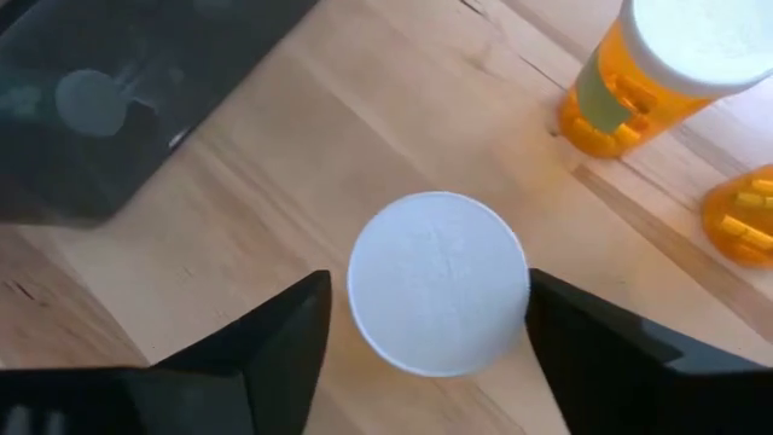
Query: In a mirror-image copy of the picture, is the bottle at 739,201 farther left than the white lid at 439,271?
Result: yes
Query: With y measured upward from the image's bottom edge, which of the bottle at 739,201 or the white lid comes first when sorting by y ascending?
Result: the white lid
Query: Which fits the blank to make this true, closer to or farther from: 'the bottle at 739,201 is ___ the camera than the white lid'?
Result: farther from
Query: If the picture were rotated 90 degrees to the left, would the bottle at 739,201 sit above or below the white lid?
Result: above
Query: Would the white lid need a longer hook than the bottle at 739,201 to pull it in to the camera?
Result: no
